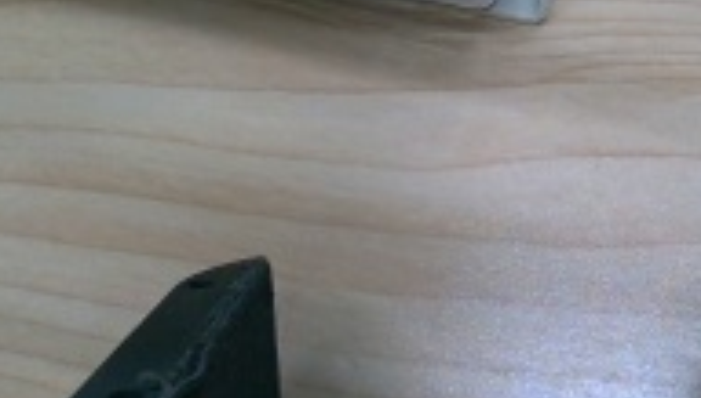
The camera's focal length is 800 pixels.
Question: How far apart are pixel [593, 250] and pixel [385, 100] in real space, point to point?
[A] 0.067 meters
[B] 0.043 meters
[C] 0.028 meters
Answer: B

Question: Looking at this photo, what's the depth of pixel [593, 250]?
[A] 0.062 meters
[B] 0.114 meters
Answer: B

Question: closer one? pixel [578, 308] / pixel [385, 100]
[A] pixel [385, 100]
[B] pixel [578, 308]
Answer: B

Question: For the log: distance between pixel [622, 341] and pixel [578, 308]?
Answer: 0.008 meters.

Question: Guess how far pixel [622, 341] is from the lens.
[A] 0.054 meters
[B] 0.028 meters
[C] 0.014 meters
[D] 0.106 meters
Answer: D

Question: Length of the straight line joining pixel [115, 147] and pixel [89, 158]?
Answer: 0.004 meters.

